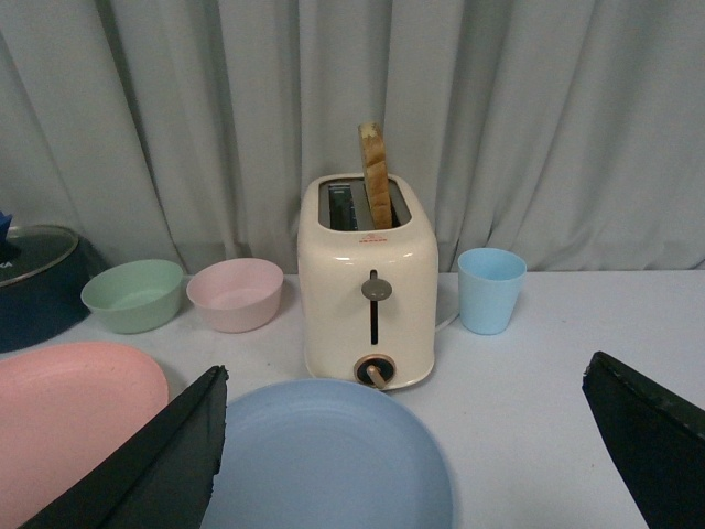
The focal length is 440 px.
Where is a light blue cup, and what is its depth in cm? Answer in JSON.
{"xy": [480, 308], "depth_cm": 49.5}
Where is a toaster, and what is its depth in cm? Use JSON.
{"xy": [368, 280], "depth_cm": 35.3}
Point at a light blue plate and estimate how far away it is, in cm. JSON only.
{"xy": [322, 452], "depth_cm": 37.3}
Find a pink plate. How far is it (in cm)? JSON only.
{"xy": [74, 399], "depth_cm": 43.3}
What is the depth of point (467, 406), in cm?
42.2
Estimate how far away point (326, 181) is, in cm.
51.5
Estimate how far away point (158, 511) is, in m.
0.075
